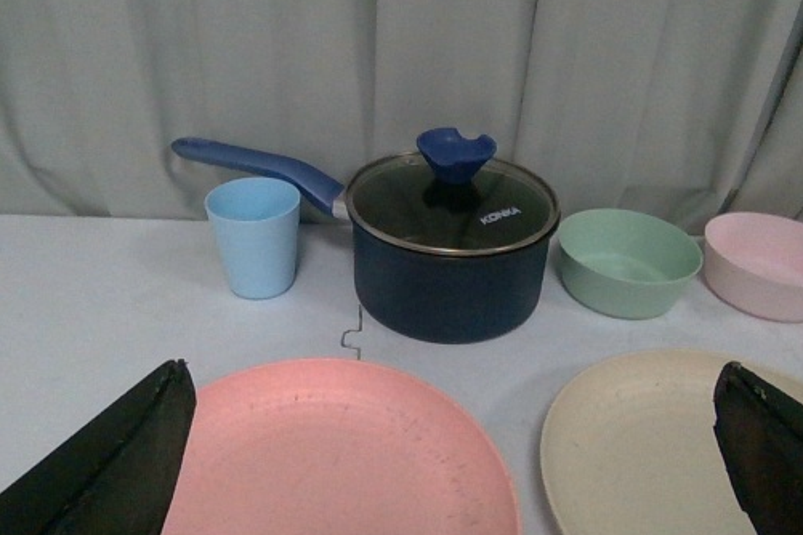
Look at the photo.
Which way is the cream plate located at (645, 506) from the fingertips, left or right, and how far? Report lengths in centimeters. 14.6 centimeters right.
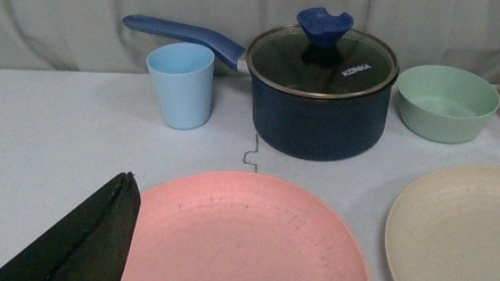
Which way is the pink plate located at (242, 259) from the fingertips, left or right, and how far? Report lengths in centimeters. 3.5 centimeters left.
